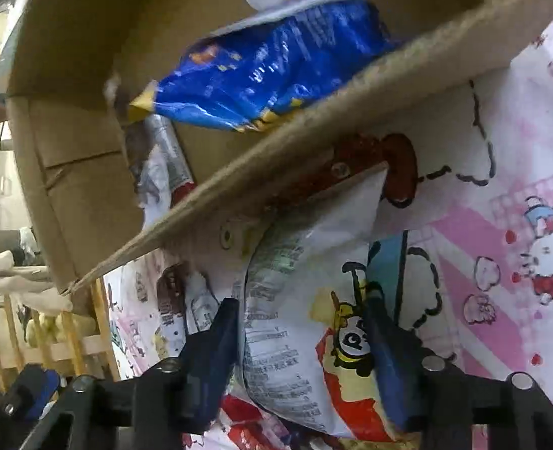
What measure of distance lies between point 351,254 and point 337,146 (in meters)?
0.056

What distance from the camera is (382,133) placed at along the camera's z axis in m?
0.127

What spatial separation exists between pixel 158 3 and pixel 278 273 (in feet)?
0.702

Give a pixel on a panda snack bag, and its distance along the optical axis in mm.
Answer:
(310,295), 104 mm

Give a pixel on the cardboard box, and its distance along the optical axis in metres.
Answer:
(78, 194), 0.214 metres

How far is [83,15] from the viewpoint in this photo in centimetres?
15.2

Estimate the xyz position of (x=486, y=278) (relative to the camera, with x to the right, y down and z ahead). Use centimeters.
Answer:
(7.8, 2.0, 9.6)

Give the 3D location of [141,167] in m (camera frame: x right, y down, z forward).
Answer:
(-0.092, -0.039, 0.195)

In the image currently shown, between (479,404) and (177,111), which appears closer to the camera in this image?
(479,404)

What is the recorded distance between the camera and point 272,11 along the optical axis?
86 mm

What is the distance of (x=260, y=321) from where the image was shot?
0.100 metres

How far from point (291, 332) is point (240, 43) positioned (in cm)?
10.1

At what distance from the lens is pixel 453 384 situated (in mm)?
61

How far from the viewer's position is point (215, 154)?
0.181 meters

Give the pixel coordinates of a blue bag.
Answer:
[275, 63]

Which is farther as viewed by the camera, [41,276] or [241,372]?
[41,276]

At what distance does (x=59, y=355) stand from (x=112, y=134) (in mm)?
1783

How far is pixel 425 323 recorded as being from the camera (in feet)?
0.367

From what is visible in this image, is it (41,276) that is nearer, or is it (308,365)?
(308,365)

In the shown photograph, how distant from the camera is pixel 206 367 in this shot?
0.079m
